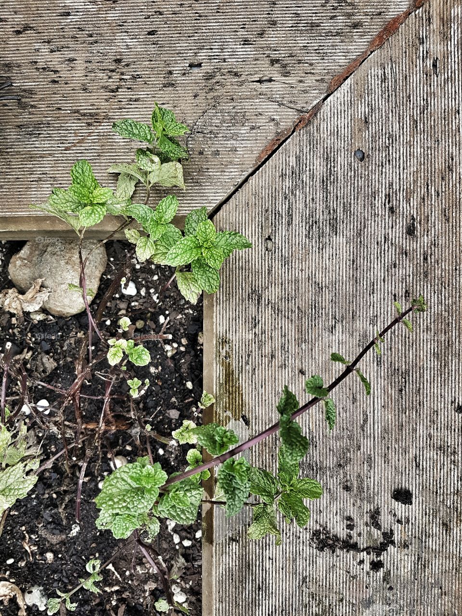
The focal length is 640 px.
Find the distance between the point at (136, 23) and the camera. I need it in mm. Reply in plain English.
Looking through the camera, the point at (136, 23) is about 407 millimetres away.

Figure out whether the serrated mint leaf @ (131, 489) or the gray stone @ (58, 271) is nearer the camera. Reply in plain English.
The nearer to the camera, of the gray stone @ (58, 271) and the serrated mint leaf @ (131, 489), is the serrated mint leaf.

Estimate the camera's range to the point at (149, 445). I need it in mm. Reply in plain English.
The distance from the camera to the point at (149, 445) is 433 millimetres.

